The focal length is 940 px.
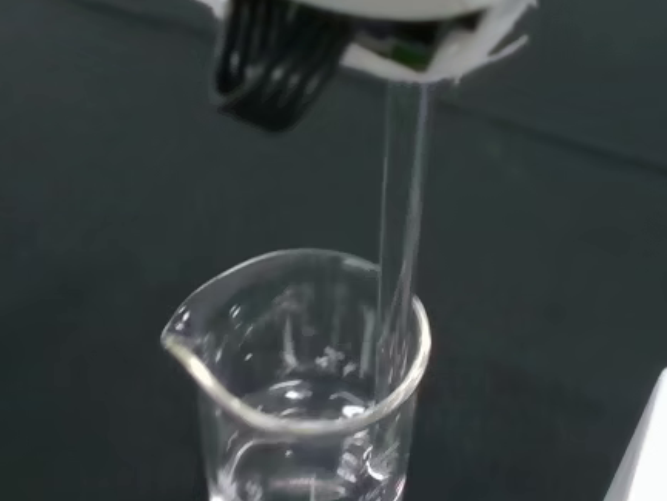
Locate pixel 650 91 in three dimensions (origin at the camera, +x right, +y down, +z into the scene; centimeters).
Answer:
(17.4, -8.7, 51.7)

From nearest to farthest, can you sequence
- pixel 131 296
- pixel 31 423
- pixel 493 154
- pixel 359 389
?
pixel 359 389 < pixel 31 423 < pixel 131 296 < pixel 493 154

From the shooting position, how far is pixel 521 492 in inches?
13.14

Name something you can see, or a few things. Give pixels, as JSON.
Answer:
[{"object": "beaker", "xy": [305, 424]}]

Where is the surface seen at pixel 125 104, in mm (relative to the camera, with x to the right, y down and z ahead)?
(-109, -77, 496)

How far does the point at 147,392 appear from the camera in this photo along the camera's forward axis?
361mm

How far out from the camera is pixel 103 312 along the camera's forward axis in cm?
39.0

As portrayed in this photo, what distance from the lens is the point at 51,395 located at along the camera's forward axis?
0.359 meters

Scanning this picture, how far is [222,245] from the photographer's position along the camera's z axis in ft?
1.378

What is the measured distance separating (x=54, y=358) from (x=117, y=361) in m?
0.025

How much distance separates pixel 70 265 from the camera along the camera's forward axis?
1.341ft

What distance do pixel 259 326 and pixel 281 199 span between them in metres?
0.160

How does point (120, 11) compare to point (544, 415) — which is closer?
point (544, 415)

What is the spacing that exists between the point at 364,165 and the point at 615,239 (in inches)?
4.90

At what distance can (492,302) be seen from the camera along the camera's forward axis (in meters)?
0.399

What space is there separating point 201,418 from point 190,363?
2.3cm

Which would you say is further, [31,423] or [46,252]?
[46,252]

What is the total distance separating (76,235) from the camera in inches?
16.63
